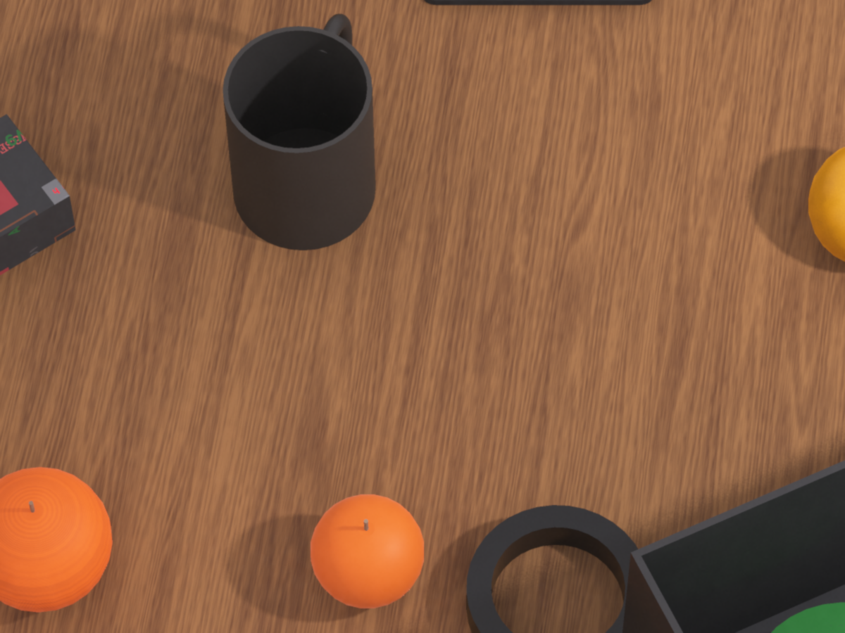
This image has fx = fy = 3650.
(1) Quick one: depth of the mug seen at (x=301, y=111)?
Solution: Around 222 cm
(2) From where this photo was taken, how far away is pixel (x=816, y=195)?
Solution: Around 216 cm
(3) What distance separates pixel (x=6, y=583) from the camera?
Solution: Around 204 cm
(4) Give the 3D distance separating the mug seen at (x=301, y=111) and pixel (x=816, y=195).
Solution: Around 32 cm
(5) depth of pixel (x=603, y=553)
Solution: Around 209 cm
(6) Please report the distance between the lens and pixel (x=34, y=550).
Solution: Around 203 cm
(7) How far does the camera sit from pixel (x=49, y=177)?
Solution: Around 218 cm
